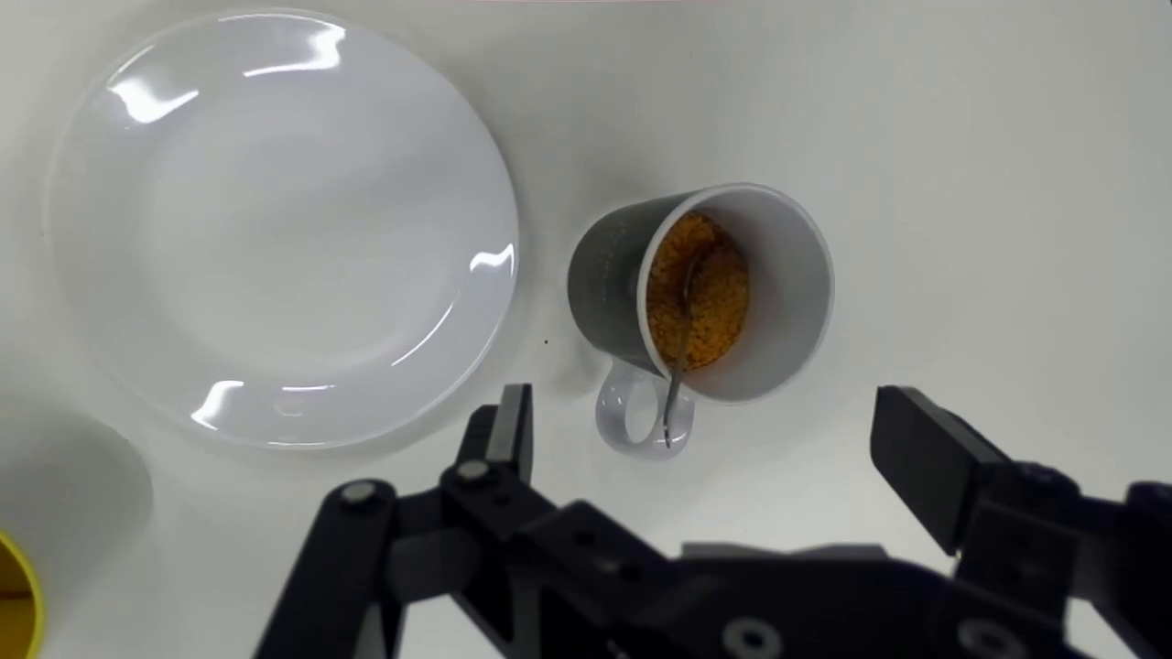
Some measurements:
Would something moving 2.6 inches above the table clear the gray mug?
No
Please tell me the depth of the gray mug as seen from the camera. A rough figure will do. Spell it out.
Eleven inches
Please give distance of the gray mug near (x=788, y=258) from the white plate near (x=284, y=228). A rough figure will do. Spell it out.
Nine inches
